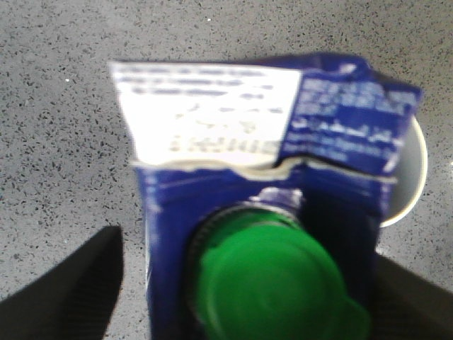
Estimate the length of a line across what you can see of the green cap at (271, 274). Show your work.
Physical size ≈ 3.1 cm
Endpoints: (198, 274), (340, 274)
Size in the image = 340 - 198 = 142 px
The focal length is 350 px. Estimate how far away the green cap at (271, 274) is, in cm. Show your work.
Distance from the camera = focal length · physical size / size in the image = 350 · 3.1 / 142 = 7.6 cm
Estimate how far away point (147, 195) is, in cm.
8.5
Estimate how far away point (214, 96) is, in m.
0.08
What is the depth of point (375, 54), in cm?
33.8
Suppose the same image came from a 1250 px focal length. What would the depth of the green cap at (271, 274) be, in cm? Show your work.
Distance from the camera = focal length · physical size / size in the image = 1250 · 3.1 / 142 = 27.3 cm
